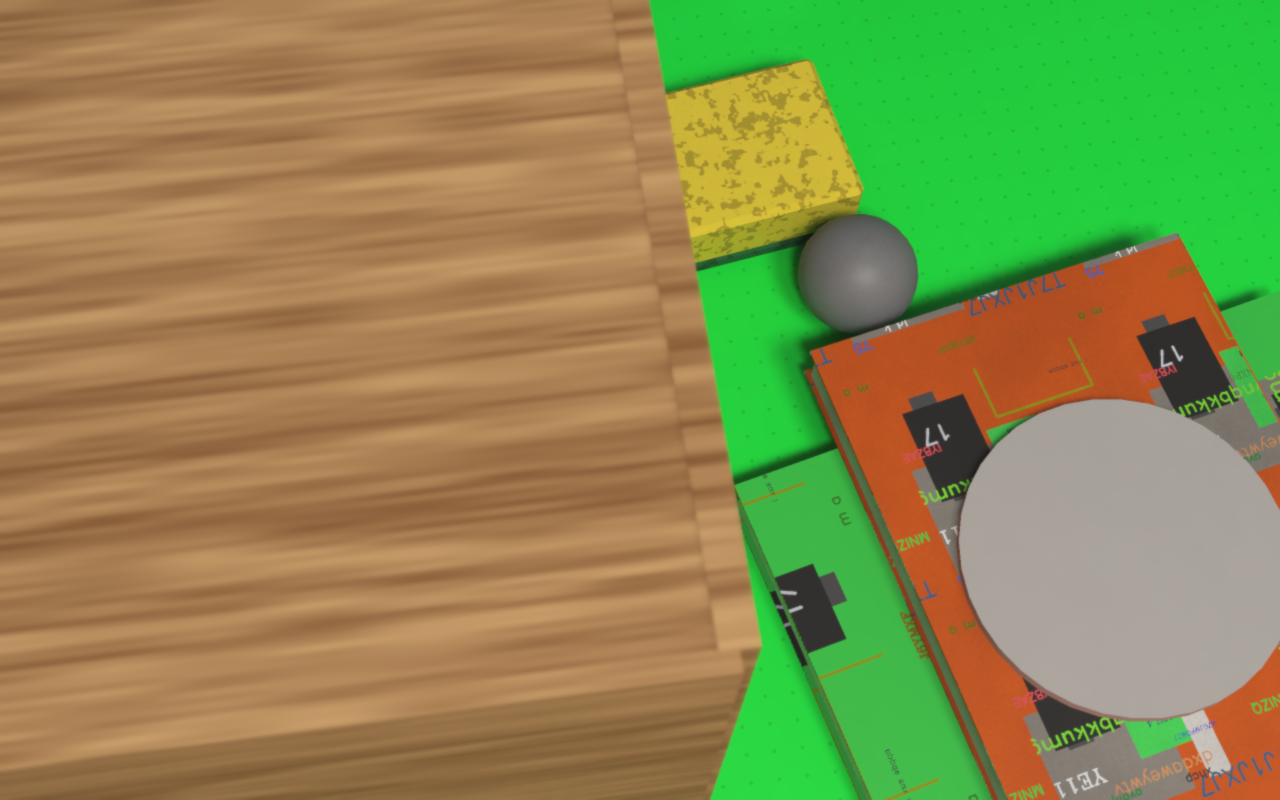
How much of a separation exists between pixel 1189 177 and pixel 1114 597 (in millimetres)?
180

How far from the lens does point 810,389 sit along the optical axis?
2.101ft

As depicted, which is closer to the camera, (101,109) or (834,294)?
(101,109)

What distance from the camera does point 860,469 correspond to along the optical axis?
1.977 feet

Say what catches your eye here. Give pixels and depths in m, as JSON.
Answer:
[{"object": "ball", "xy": [858, 273], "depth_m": 0.616}]

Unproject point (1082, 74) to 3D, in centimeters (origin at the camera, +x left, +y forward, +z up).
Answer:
(-16.1, 69.5, 11.8)

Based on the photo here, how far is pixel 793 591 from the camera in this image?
595 millimetres

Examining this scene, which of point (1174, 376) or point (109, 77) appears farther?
point (1174, 376)

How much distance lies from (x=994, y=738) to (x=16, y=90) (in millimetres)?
352

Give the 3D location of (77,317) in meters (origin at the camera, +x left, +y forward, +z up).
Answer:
(0.090, 0.306, 0.013)

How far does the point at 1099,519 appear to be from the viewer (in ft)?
1.93

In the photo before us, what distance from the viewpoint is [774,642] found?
1.984 ft

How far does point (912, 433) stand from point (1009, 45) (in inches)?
7.01

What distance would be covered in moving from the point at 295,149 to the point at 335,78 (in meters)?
0.01

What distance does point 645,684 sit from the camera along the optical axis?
11.25 inches

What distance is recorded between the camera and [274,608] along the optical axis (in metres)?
0.29

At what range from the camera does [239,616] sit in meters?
0.29

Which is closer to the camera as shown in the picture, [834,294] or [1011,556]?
[1011,556]
